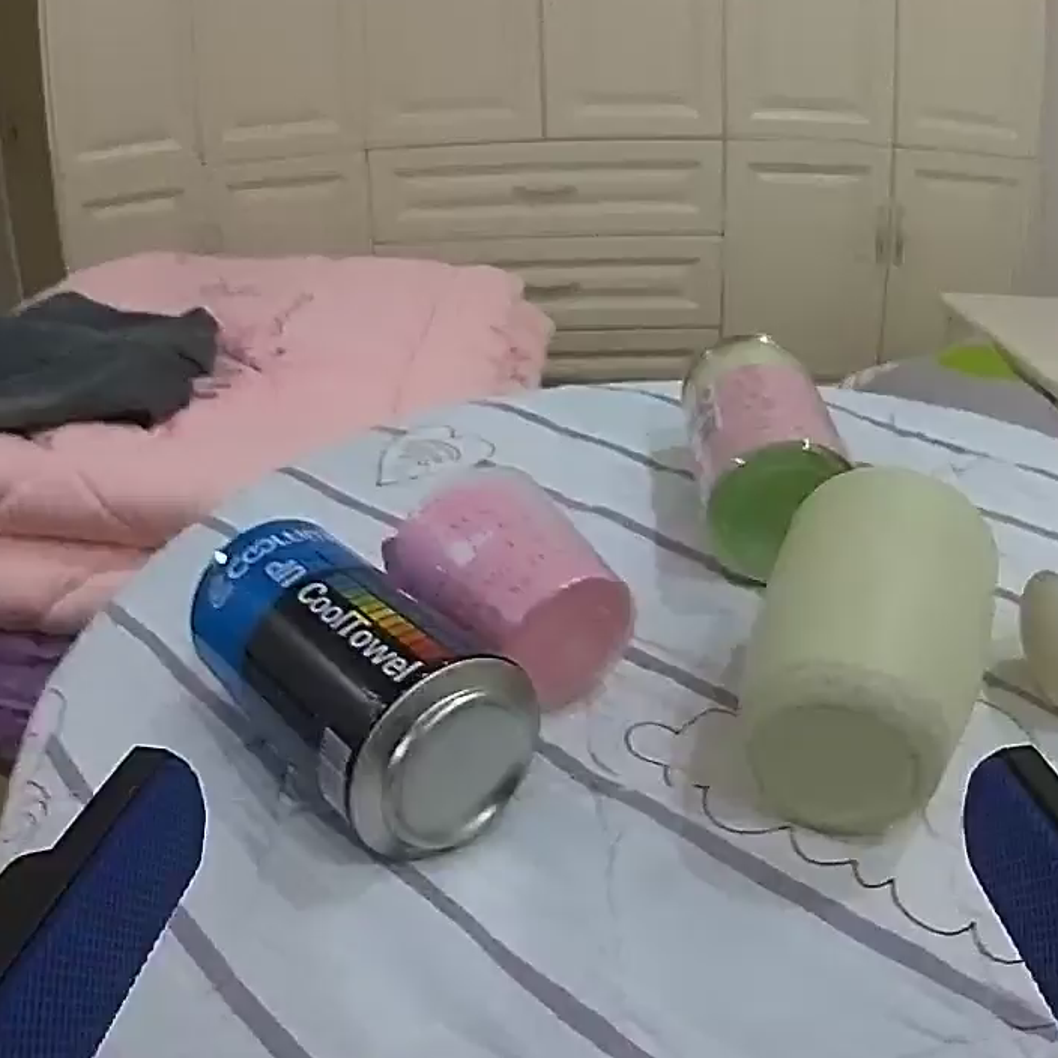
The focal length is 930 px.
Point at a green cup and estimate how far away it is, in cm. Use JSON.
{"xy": [869, 658], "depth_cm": 23.2}
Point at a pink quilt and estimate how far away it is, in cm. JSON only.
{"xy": [117, 448], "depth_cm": 88.4}
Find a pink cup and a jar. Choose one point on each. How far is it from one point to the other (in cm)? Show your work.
Pink cup: at (508, 591), depth: about 28.9 cm
Jar: at (756, 456), depth: about 35.2 cm
Difference in the image plane: about 10.1 cm
Depth difference = 35.2 - 28.9 = 6.3 cm
Distance = sqrt(difference in the image plane^2 + depth difference^2) = sqrt(10.1^2 + 6.3^2) = 11.9 cm
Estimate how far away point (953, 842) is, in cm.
23.9
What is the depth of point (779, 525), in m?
0.36
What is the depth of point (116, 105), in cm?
184.7
